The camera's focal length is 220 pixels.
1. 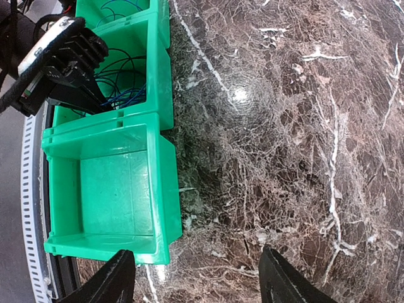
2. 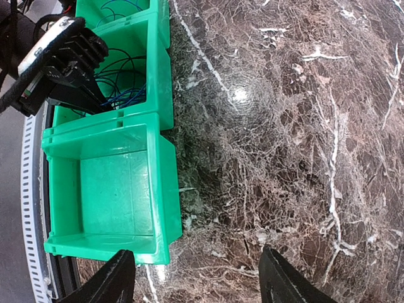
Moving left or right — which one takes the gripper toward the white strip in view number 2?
left

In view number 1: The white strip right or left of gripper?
left

